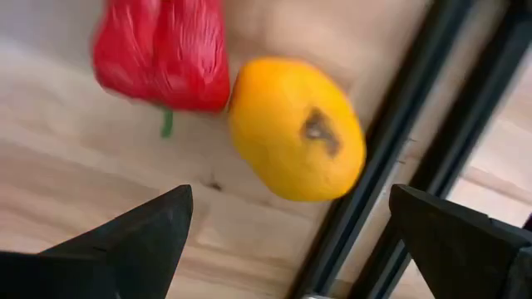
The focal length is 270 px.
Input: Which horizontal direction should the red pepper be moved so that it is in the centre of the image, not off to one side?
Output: right
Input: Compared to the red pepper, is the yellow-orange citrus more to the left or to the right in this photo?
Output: right
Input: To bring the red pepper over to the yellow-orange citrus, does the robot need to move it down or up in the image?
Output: down
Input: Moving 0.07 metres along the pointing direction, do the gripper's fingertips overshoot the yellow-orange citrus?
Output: Yes
